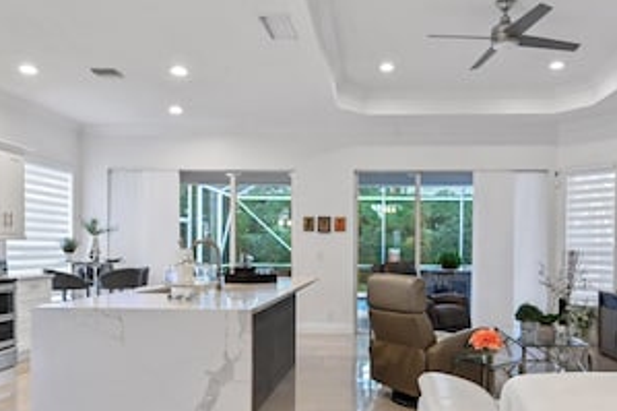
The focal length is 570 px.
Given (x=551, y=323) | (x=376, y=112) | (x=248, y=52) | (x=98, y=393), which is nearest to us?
(x=98, y=393)

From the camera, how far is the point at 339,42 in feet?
17.7

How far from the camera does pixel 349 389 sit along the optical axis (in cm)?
474

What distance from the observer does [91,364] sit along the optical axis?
9.94 feet

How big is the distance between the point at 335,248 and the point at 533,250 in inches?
107

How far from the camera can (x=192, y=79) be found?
5.92m

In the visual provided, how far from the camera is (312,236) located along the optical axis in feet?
25.6

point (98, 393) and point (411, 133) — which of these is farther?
point (411, 133)

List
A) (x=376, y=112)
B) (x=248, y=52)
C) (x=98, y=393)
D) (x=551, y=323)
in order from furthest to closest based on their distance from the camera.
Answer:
(x=376, y=112) > (x=248, y=52) > (x=551, y=323) > (x=98, y=393)

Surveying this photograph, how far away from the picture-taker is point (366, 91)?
22.8ft

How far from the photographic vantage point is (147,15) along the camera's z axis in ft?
14.3

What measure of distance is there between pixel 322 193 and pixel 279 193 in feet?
2.28

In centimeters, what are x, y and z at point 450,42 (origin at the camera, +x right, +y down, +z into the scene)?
(131, -145, 519)

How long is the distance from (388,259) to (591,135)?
308 centimetres

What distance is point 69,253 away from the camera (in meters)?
7.24

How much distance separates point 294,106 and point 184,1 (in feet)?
9.35

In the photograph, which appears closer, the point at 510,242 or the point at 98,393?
the point at 98,393

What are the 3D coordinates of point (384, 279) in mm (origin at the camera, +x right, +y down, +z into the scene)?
(617, 596, 4406)

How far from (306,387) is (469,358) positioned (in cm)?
148

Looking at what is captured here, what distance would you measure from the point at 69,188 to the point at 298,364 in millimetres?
4108

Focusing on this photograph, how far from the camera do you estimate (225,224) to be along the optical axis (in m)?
8.19

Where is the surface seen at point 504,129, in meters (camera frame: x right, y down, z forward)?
(2.62, -0.99, 7.45)

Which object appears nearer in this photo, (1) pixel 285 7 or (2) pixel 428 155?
(1) pixel 285 7
